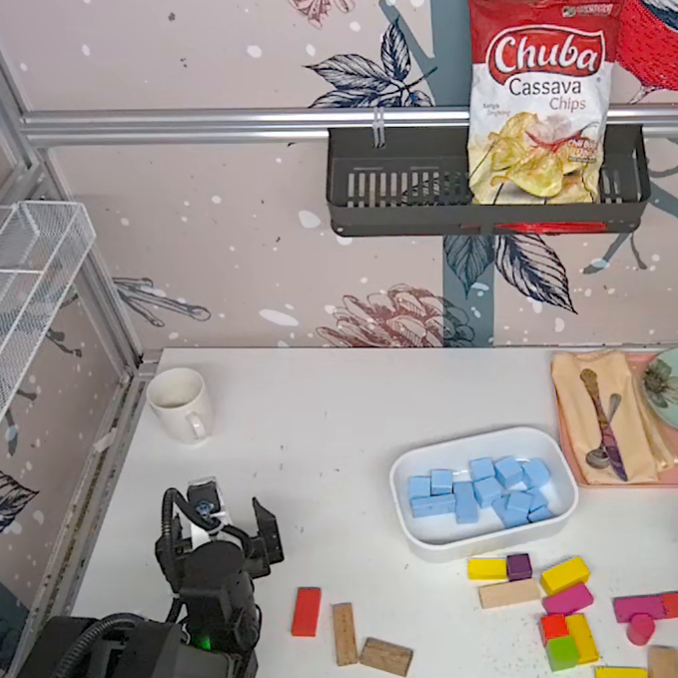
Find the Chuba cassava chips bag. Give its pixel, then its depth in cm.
(540, 62), 84.1 cm
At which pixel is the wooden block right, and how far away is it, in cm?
(664, 661), 86.6 cm
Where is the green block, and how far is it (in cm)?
(563, 650), 87.9 cm
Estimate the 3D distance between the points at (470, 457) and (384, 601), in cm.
23.9
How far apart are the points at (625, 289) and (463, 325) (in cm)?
27.3
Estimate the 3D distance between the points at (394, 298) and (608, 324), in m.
0.36
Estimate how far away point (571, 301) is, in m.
1.21
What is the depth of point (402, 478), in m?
1.02
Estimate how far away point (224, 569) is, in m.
0.71
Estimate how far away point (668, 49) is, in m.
0.90
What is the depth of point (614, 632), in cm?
90.8
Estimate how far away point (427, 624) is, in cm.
92.1
